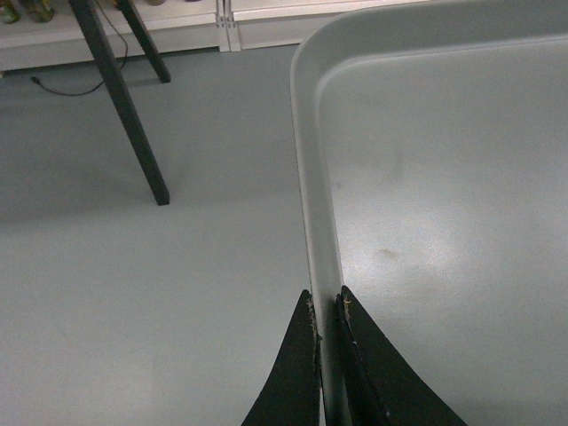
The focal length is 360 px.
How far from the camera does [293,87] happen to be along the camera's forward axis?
12.9 cm

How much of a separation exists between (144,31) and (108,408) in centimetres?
107.3

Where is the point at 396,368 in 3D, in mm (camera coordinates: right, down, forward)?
(20, 29, 69)

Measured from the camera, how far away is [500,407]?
3.98 inches

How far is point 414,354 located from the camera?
97mm

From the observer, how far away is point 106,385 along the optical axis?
0.859 meters

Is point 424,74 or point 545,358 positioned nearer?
point 545,358

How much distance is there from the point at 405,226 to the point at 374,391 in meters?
0.060

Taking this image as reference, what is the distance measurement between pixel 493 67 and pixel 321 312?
0.399 ft

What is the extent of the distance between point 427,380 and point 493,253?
0.142 ft

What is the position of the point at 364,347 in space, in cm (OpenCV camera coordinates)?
(1.5, 2.7, 7.4)

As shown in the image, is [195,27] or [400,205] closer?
[400,205]

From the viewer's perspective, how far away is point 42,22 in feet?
4.245

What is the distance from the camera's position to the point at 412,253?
109mm

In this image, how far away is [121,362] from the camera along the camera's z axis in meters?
0.880

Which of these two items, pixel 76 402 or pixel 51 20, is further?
pixel 51 20

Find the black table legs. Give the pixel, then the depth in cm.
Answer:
(124, 115), 88.9 cm

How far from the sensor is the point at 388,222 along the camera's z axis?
0.374 ft
